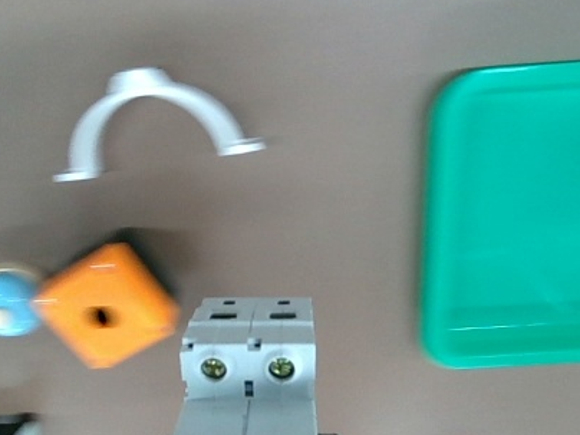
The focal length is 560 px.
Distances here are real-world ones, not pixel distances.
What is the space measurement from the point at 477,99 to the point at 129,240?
302 millimetres

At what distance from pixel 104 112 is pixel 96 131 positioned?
17 millimetres

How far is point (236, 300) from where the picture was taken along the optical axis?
180 millimetres

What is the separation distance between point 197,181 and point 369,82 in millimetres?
155

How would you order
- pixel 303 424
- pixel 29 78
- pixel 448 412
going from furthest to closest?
pixel 448 412, pixel 29 78, pixel 303 424

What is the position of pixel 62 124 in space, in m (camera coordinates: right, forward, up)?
(-0.176, 0.434, 0.072)

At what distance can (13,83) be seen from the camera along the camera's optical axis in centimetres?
42.2

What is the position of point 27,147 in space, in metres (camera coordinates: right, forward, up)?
(-0.207, 0.440, 0.055)

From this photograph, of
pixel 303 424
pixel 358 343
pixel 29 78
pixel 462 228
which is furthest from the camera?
pixel 358 343

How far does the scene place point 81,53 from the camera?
0.415m

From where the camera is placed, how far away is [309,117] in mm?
436

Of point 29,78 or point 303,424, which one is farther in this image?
point 29,78

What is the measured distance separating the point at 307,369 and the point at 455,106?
0.309 m

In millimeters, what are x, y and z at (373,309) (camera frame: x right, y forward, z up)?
(77, 505, -84)

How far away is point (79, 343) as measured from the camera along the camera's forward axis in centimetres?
43.7

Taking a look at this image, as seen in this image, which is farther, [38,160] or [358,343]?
[358,343]

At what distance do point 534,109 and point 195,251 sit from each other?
29.6cm

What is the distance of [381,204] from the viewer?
46.5 cm

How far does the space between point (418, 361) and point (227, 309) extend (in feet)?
1.315

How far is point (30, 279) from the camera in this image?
46.9 cm

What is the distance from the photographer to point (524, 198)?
464mm

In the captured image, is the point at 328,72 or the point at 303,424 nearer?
the point at 303,424

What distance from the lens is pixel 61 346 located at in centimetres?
51.4
